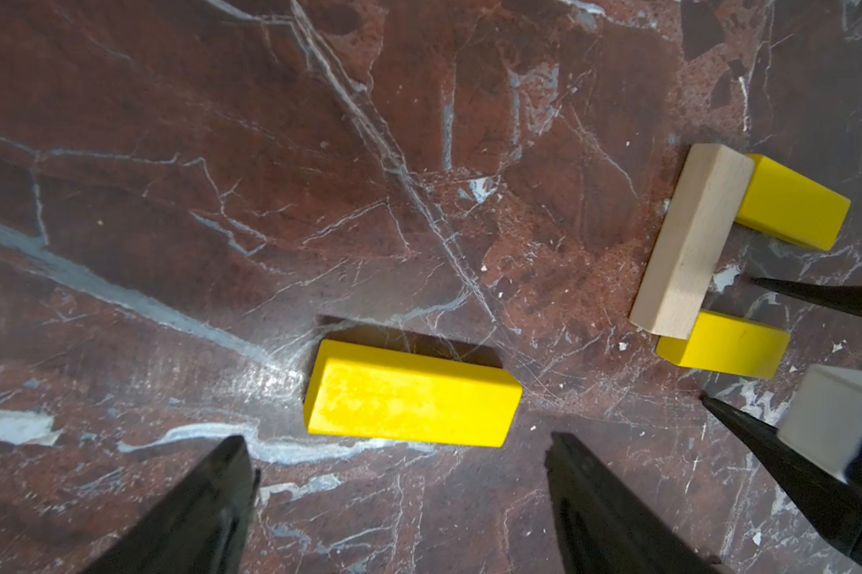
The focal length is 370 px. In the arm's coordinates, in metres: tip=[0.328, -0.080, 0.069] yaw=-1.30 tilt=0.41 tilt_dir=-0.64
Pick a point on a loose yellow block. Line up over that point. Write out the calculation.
Loose yellow block: pixel (413, 396)
Going straight down, the gripper lands at: (361, 366)
Gap right in the image ≈ 0.020 m
Gap up in the image ≈ -0.016 m
Image right, in the arm's axes = (cos(yaw), sin(yaw)) = (cos(-1.30), sin(-1.30)) = (0.267, -0.964)
Image up, in the arm's axes = (-sin(yaw), cos(yaw)) = (0.964, 0.267)
Move = gap right × image right + gap up × image up = 0.020 × (0.267, -0.964) + (-0.016) × (0.964, 0.267) = (-0.010, -0.024) m
Goal = tip + move = (0.328, -0.080) + (-0.010, -0.024) = (0.318, -0.104) m
Distance to move = √((-0.010)² + (-0.024)²) = 0.026 m
Lined up before moving (within 0.02 m)? 0.026 ≥ 0.02, so no
